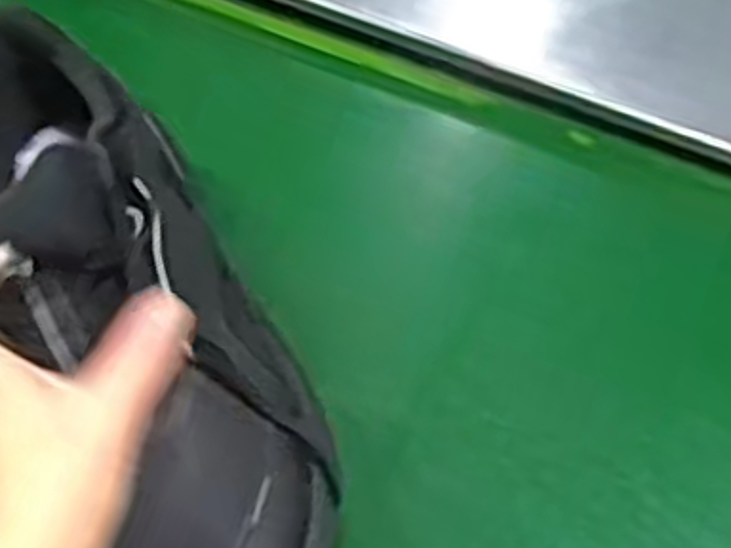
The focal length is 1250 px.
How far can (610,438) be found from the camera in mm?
613

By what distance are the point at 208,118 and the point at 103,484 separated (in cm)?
49.8

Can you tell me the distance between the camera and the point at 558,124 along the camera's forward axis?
0.700 m

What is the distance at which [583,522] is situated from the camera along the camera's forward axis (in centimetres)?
57.3

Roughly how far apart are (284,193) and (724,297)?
1.045 ft

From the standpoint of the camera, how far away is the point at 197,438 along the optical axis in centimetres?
49.7

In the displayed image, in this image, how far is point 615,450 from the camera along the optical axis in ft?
1.990

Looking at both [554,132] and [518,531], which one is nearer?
[518,531]

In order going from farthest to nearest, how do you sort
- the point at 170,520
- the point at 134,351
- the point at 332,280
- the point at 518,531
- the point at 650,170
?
the point at 332,280 > the point at 650,170 > the point at 518,531 > the point at 170,520 > the point at 134,351

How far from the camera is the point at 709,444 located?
61.5 cm

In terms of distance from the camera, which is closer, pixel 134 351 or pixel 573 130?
pixel 134 351

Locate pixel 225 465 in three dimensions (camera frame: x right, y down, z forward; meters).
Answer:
(-0.056, 0.077, 0.498)

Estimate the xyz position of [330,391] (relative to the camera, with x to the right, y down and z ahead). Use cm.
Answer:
(-1.7, 5.6, 59.8)

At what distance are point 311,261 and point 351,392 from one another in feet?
0.829

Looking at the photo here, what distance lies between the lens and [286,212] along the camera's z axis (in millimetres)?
861

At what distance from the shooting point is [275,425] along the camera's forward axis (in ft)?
1.659

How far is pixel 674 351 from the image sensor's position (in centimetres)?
68.4

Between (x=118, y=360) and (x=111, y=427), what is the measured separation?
2.7cm

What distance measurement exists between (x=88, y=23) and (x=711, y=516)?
1.674 ft

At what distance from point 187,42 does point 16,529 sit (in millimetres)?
538

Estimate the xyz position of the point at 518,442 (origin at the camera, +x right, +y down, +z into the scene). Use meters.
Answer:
(0.072, 0.080, 0.602)

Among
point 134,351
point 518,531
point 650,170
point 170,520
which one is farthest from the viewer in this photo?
point 650,170
